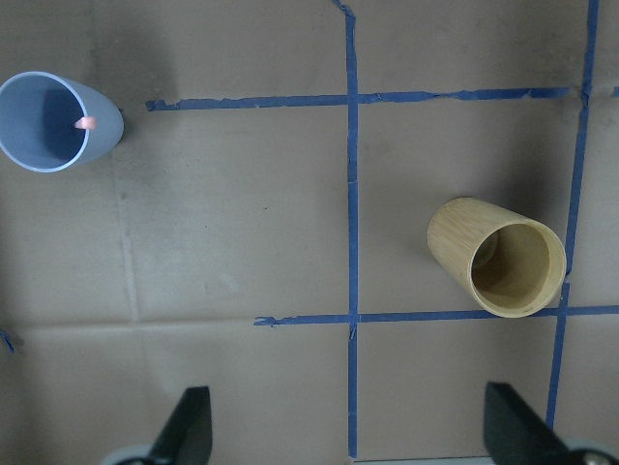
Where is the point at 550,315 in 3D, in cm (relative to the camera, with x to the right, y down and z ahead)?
(26.7, 9.7, 50.6)

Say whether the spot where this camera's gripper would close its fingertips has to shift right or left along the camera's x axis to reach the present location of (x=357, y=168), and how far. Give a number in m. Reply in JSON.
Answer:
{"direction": "right", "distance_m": 0.033}

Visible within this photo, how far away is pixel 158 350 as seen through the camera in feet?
1.688

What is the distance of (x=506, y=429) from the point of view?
129 millimetres

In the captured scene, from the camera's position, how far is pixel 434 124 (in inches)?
18.00

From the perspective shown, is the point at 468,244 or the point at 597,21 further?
the point at 597,21

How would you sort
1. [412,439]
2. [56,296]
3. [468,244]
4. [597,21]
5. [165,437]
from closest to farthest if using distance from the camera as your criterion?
[165,437] < [468,244] < [597,21] < [56,296] < [412,439]

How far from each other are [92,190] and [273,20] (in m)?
0.256

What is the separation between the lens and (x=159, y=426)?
0.538m

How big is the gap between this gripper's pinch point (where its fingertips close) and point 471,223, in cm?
27.4

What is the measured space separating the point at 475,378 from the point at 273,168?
337mm

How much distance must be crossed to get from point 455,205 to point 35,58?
17.52 inches

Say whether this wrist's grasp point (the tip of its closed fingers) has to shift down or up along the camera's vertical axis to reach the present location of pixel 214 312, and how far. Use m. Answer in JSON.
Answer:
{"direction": "down", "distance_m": 0.033}

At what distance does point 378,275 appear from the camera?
1.621ft

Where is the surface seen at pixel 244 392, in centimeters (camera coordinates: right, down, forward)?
(-8.4, 19.2, 52.7)

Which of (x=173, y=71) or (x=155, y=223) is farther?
(x=155, y=223)

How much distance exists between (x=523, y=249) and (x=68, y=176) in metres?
0.464

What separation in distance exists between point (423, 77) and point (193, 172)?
25.4 cm

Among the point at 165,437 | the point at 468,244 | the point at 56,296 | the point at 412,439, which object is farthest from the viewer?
the point at 412,439

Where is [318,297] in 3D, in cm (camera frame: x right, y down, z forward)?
(0.4, 7.6, 50.0)

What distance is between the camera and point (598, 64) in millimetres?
445

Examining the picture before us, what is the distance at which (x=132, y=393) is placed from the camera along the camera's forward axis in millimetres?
527

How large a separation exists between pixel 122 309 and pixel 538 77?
50.6 centimetres

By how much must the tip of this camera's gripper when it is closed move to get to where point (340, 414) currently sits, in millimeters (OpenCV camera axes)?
(20, 160, 374)

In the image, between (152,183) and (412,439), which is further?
(412,439)

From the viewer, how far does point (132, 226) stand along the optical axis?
48.1 cm

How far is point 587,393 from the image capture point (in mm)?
529
